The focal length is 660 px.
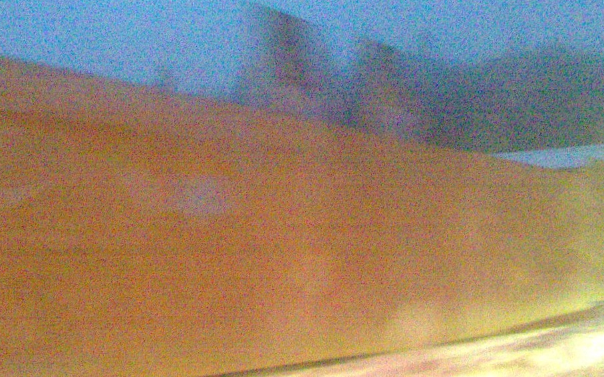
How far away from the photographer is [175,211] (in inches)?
182

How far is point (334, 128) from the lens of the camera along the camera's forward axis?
591 cm

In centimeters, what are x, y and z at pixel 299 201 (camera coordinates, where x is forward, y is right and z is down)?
(558, -3, 11)

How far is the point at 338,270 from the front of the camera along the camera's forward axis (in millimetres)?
5890

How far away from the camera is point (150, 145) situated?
4.51 metres

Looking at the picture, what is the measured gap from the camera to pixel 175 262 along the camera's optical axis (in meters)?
4.59

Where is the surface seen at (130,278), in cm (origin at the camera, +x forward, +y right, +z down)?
(433, -116, 58)

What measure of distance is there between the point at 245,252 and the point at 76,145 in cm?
159

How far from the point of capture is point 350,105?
20.7 ft

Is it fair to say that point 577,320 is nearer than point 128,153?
No

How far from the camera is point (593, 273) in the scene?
9.71 meters

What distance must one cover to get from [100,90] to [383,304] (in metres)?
3.37

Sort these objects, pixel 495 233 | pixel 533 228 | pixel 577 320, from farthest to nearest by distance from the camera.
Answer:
pixel 577 320
pixel 533 228
pixel 495 233

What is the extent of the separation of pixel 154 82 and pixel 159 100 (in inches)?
5.1

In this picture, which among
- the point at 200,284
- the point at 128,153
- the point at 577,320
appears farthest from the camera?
the point at 577,320

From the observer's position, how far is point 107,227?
4213 mm

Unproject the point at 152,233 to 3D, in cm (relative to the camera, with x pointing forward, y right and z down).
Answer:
(449, -104, 30)

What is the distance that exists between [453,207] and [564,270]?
277cm

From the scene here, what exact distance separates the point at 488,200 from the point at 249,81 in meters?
3.78

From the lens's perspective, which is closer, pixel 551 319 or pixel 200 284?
pixel 200 284

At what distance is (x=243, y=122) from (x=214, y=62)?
23.4 inches

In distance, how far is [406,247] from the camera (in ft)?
21.6

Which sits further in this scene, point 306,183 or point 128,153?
point 306,183
